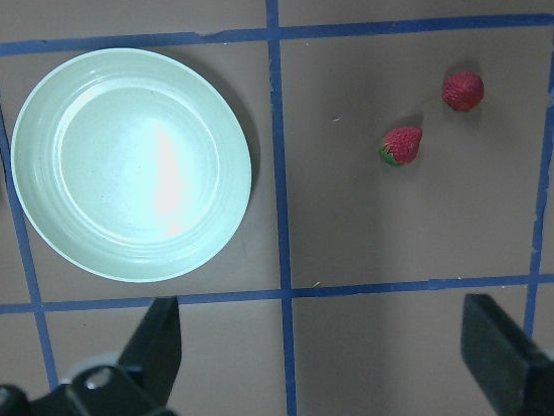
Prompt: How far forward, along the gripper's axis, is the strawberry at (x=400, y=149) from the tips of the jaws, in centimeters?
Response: Approximately 24.5 centimeters.

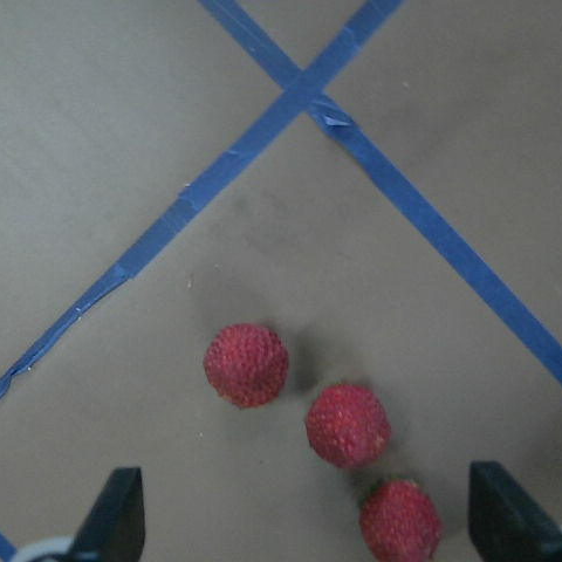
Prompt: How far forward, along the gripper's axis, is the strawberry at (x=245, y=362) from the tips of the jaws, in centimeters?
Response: Approximately 3.5 centimeters.

